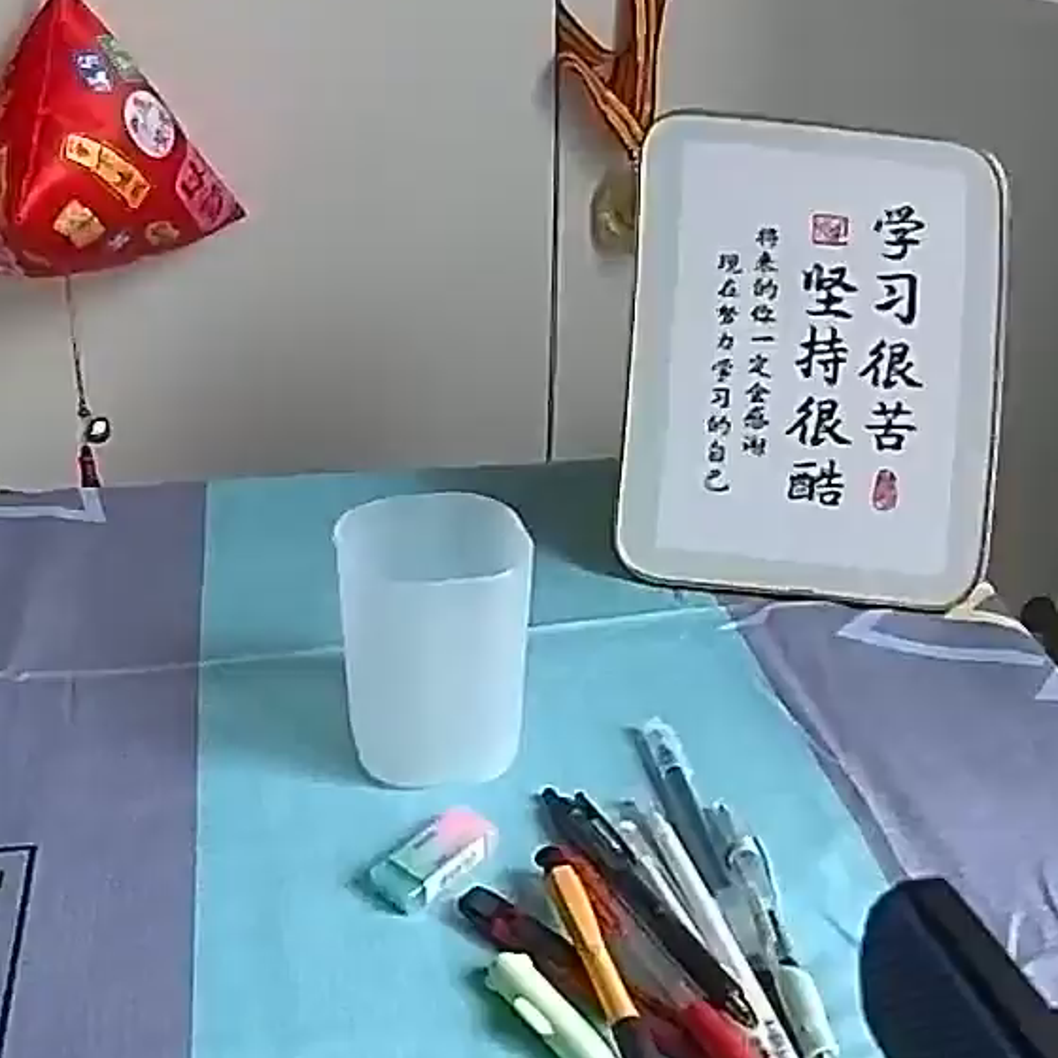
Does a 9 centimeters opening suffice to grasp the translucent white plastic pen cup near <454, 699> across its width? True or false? True
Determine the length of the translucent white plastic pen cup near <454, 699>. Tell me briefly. I'd guess 11.1 centimeters.
